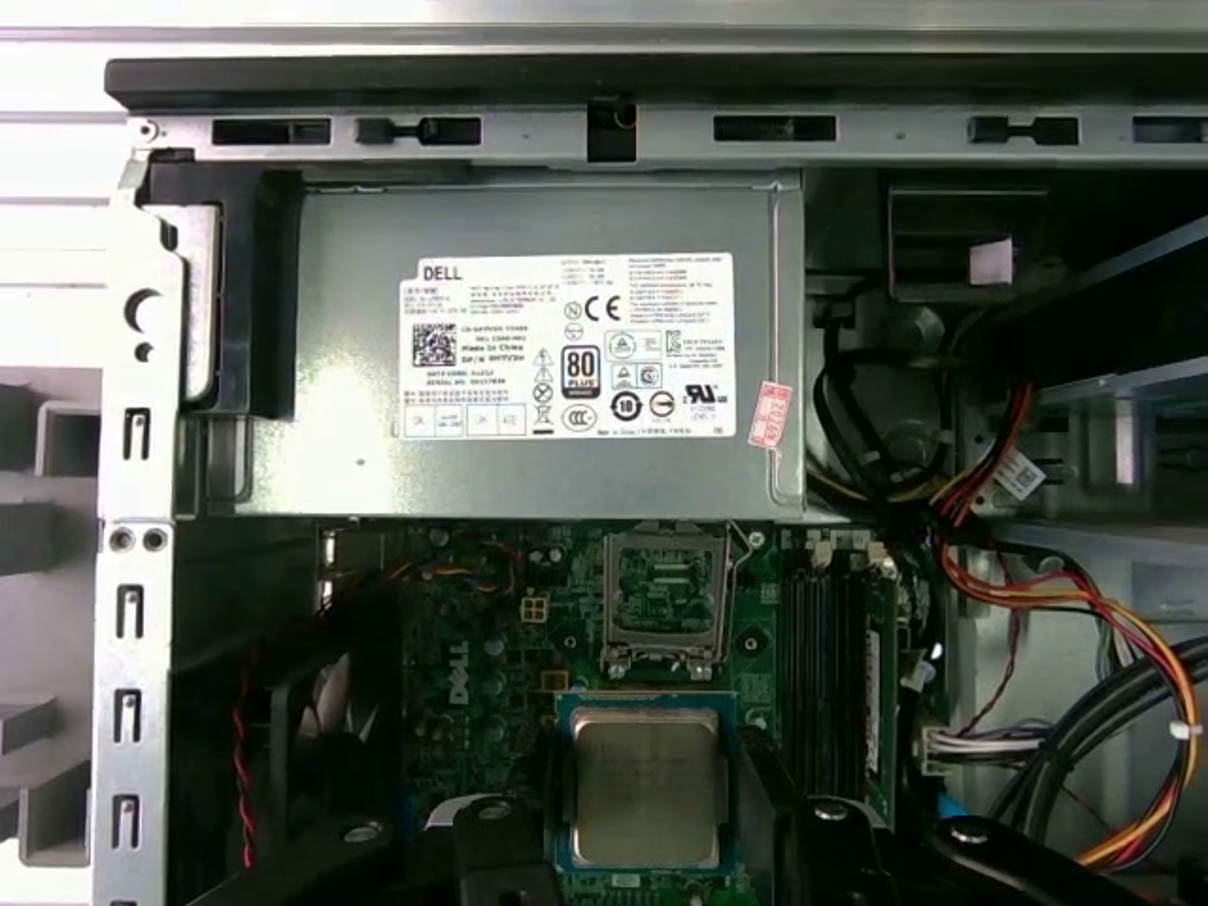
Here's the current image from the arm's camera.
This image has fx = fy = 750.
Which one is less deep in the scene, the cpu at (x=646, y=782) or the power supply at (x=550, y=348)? the cpu
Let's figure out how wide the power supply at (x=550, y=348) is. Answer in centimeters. 7.8 centimeters
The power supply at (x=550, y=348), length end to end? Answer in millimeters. 117 millimeters
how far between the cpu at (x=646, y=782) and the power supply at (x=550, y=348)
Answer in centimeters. 9.6 centimeters
